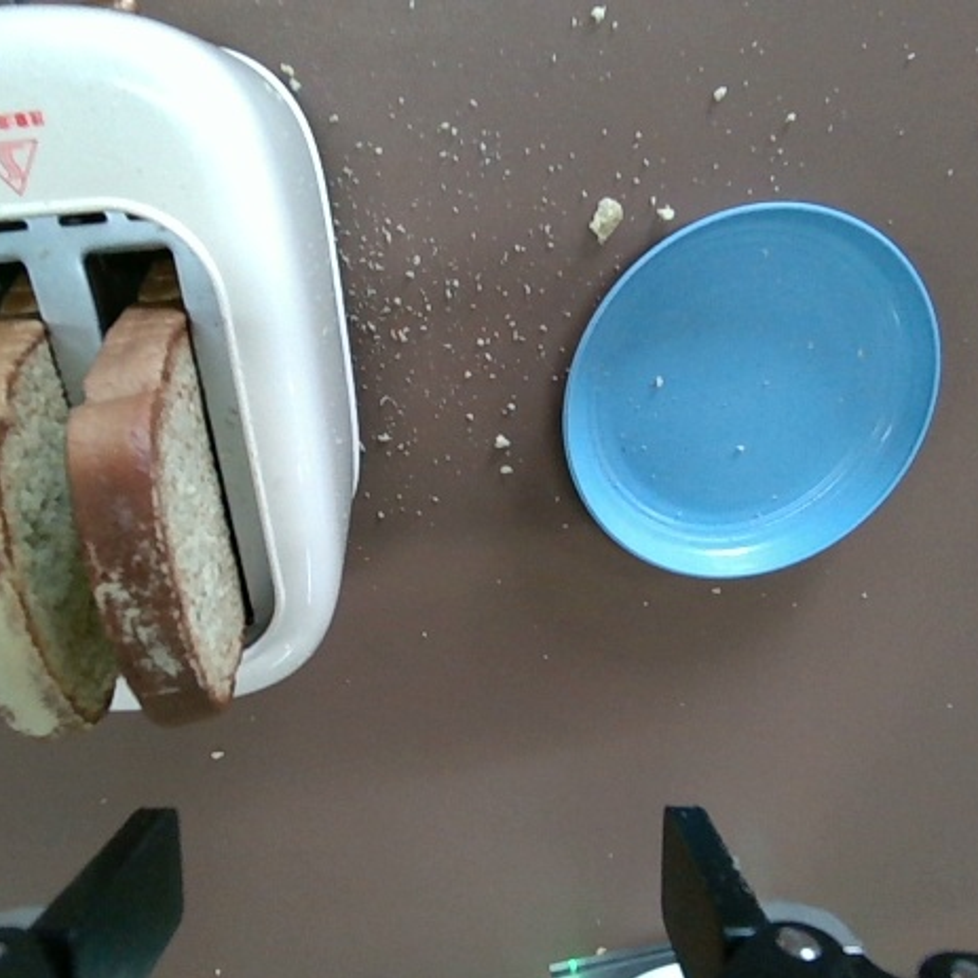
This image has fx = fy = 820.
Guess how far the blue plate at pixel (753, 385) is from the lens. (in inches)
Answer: 17.0 inches from the camera.
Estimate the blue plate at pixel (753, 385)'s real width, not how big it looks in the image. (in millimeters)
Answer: The blue plate at pixel (753, 385): about 196 millimeters.
